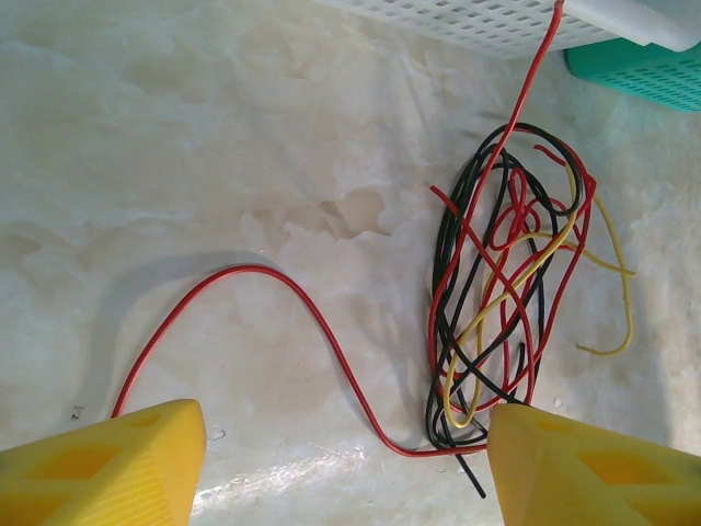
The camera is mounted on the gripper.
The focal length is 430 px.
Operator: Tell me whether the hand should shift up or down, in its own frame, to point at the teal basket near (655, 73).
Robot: up
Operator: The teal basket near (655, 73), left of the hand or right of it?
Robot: right
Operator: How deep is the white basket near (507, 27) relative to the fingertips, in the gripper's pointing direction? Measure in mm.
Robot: about 194 mm
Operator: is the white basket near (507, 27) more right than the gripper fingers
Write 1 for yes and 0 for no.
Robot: 1
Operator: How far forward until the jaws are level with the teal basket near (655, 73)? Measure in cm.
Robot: about 27.0 cm
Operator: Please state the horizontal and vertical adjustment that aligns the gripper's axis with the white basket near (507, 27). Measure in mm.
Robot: 86 mm right and 87 mm up
